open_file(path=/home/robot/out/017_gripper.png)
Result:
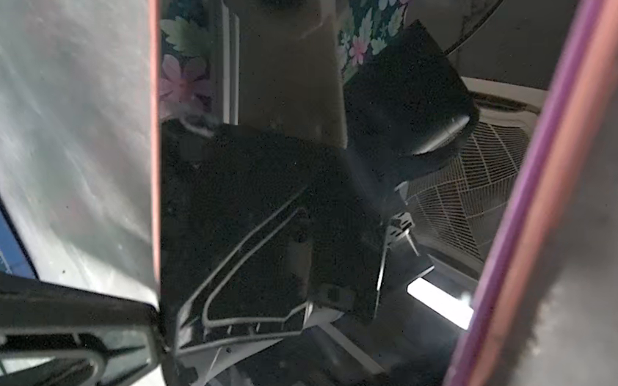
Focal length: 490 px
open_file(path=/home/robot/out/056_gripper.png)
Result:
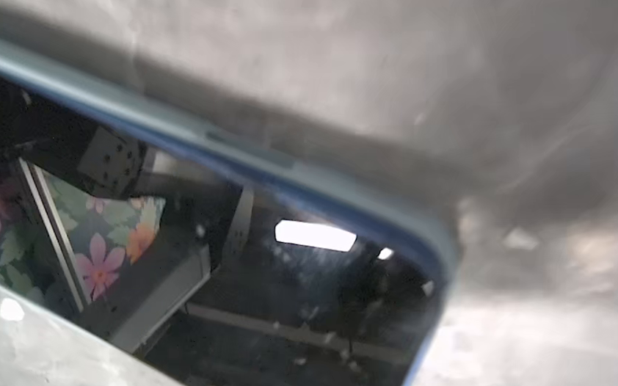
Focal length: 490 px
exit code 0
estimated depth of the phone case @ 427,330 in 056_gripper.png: 12.0cm.
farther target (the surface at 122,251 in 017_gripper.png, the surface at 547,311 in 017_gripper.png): The surface at 122,251 in 017_gripper.png.
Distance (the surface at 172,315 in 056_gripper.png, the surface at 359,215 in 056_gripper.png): 6.9cm.
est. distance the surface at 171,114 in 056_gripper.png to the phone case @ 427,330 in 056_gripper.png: 7.9cm.
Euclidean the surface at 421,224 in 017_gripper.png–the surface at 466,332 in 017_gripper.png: 1.6cm.
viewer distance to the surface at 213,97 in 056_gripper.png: 11.5cm.
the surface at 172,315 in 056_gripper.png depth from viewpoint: 14.5cm.
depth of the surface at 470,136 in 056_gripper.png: 10.0cm.
